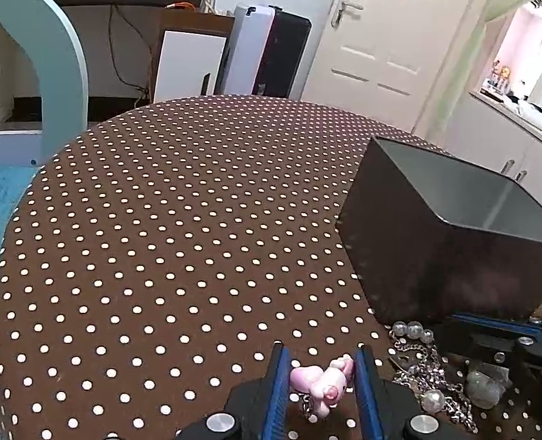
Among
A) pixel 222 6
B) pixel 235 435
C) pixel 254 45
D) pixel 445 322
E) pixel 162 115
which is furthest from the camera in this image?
pixel 222 6

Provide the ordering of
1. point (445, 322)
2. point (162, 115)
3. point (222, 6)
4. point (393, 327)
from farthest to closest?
point (222, 6) > point (162, 115) > point (393, 327) > point (445, 322)

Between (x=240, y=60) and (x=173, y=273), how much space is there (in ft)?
5.330

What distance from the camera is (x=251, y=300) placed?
0.173 meters

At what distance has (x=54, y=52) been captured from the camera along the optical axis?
0.547 meters

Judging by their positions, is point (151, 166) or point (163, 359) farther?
point (151, 166)

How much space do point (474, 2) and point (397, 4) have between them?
570 millimetres

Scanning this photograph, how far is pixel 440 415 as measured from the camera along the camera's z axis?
13.3 cm

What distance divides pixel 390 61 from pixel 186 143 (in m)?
2.139

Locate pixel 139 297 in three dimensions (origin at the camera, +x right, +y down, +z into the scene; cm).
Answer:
(-6.2, 3.4, 15.8)

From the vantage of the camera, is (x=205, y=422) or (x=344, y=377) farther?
(x=344, y=377)

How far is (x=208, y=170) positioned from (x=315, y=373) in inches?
7.55

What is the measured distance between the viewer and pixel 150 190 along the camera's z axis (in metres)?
0.232

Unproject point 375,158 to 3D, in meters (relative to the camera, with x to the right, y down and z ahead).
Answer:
(0.059, -0.037, 0.201)

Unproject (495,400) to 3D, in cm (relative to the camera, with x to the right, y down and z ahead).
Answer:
(11.1, 8.9, 13.8)

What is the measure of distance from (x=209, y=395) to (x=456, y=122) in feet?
4.846

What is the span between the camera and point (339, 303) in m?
0.185

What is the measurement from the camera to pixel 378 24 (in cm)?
188.7

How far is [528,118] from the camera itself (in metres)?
1.074

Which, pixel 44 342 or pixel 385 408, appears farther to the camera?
pixel 44 342

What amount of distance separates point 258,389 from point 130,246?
123mm

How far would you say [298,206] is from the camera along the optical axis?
256 mm

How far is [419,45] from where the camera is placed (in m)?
1.980
